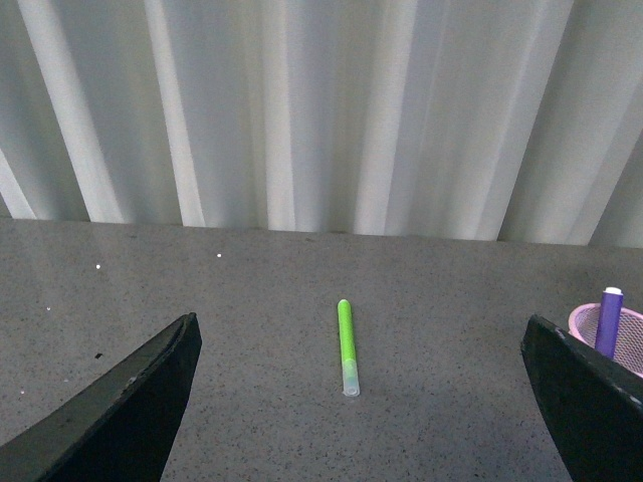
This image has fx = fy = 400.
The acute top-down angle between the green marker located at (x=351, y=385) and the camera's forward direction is 3 degrees.
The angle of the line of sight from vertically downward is 59 degrees.
